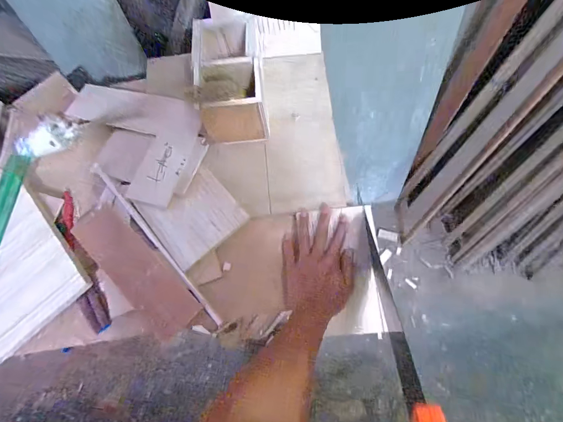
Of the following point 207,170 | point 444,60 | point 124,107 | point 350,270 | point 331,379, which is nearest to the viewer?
point 331,379

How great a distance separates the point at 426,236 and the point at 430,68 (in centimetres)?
72.5

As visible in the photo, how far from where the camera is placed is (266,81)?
25.23 inches

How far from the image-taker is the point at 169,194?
21.78 inches

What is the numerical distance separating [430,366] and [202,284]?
1.09m

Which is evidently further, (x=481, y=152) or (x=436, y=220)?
(x=436, y=220)

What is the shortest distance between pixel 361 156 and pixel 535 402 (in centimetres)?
111.9

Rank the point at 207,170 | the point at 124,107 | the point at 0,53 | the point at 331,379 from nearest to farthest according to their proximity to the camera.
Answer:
the point at 331,379, the point at 207,170, the point at 124,107, the point at 0,53

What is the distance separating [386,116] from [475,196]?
0.54 meters

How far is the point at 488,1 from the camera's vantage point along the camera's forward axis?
78.1 centimetres

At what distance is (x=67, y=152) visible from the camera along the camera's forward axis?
0.64m

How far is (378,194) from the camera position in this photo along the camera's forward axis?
1.19 metres

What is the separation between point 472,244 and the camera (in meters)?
1.23

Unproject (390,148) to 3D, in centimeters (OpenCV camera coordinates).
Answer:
(35.3, -20.3, 99.9)

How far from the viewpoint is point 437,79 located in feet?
2.58

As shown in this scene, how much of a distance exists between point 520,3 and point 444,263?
35.31 inches

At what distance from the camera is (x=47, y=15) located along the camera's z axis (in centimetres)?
72.5

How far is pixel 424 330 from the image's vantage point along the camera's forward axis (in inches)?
47.11

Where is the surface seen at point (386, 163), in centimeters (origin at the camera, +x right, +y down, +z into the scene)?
(36.2, -16.5, 106.6)

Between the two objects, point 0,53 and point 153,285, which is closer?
point 153,285

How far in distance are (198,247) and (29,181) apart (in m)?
0.38

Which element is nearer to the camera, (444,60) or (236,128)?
(236,128)

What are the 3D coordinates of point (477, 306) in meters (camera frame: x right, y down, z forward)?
(0.797, 0.391, 1.259)
